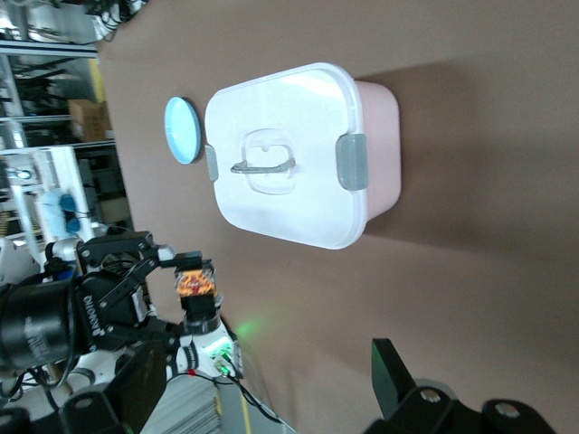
### How far does the spot at pixel x=178, y=128 lie from the point of view of this shot, in inches? Reply in plain English.
The depth at the spot at pixel x=178, y=128 is 39.6 in.

### Find the real distance, not the image one, between the spot at pixel x=284, y=128 and the spot at pixel x=394, y=146. Use inches. Reply in plain English.
The spot at pixel x=284, y=128 and the spot at pixel x=394, y=146 are 6.3 in apart.

### Tell me which of the spot at pixel x=394, y=146 and the spot at pixel x=349, y=361 is more distant from the lens. Reply in plain English.
Of the two, the spot at pixel x=394, y=146 and the spot at pixel x=349, y=361, the farther is the spot at pixel x=349, y=361.

